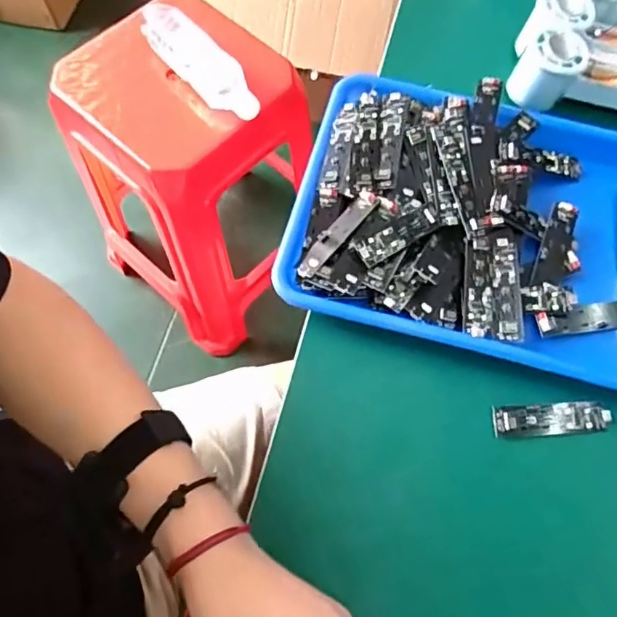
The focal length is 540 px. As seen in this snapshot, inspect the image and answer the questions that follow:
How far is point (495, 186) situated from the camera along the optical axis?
1.516 feet

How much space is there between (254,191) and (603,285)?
1.030 m

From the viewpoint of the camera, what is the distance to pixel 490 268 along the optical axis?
45.0 cm

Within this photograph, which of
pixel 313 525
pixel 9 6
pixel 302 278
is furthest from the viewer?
pixel 9 6

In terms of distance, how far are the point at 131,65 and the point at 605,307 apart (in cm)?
75.5

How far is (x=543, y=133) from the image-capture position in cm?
49.4

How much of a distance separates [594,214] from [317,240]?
0.262 metres

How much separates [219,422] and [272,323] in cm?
62.9

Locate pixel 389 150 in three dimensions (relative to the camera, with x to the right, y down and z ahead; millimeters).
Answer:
(72, -140, 472)

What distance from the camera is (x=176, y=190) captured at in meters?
0.796

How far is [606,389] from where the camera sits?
0.411 metres

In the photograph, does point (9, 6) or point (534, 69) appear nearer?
point (534, 69)

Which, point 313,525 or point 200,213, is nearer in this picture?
point 313,525

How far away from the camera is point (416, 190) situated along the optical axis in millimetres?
465

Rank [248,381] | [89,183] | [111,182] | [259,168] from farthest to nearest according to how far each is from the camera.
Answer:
1. [259,168]
2. [111,182]
3. [89,183]
4. [248,381]

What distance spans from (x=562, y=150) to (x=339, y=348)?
291mm

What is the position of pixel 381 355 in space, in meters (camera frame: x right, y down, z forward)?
(0.058, 0.037, 0.430)

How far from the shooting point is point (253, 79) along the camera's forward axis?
829 mm

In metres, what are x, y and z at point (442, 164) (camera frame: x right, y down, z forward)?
(0.117, -0.125, 0.463)

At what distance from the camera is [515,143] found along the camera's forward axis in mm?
483

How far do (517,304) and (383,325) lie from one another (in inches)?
4.56

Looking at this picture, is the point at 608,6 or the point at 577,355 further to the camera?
the point at 608,6

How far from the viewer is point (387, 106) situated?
1.585 feet
